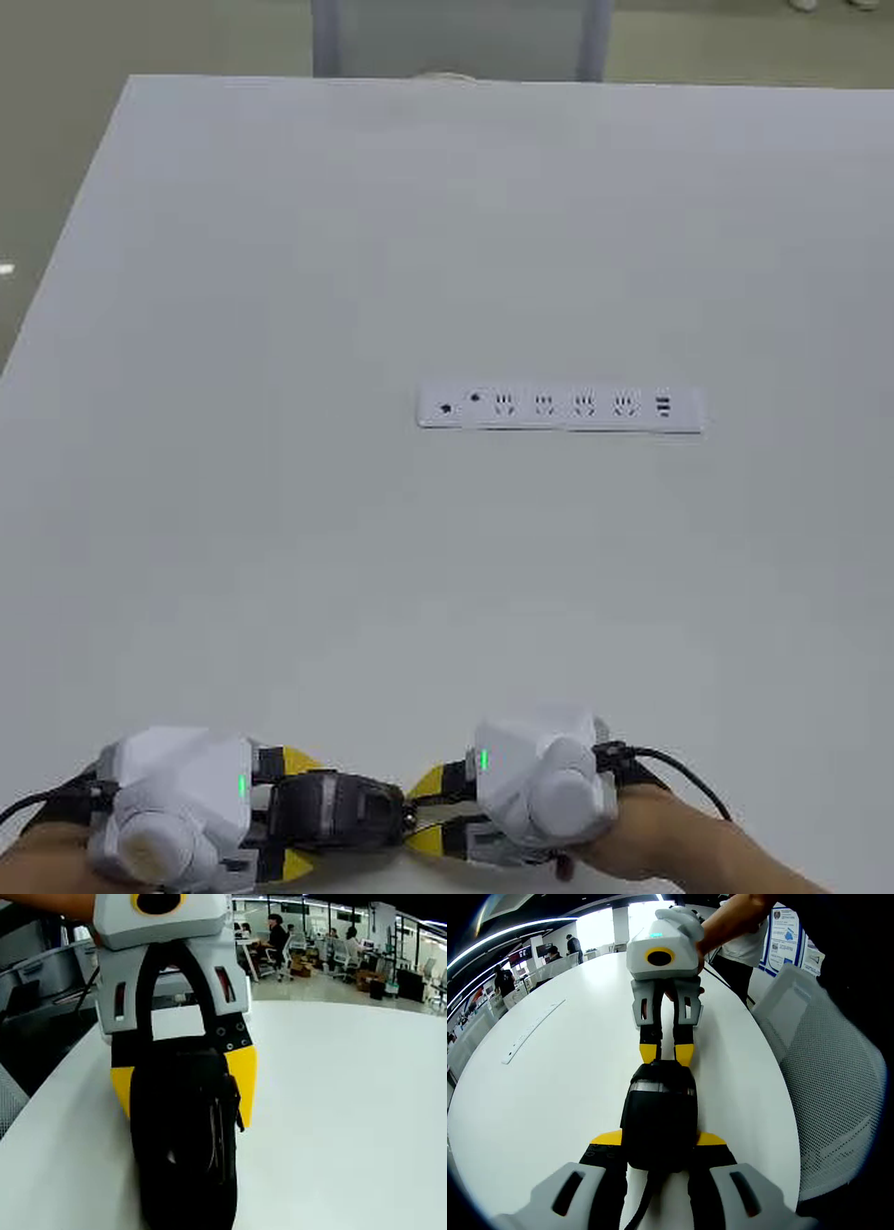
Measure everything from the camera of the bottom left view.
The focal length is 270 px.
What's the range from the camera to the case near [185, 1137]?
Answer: The depth is 10.7 cm.
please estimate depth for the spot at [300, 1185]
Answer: Estimated at 15.1 cm.
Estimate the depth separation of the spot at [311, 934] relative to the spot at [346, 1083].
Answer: Something like 518.5 cm.
